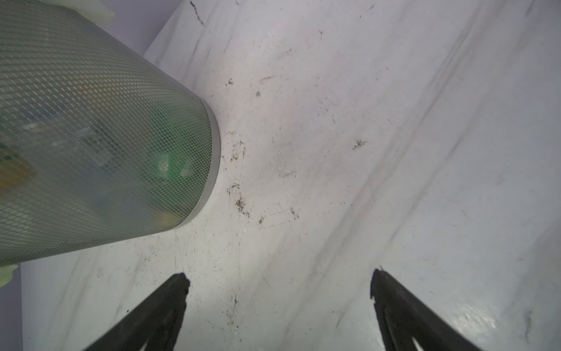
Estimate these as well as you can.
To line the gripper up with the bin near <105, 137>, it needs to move 14.3 cm to the left.
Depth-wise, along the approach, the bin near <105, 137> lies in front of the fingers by 9.3 cm.
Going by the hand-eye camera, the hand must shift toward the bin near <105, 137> up.
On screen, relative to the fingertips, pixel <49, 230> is higher.
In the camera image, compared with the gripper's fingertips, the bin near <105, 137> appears higher.
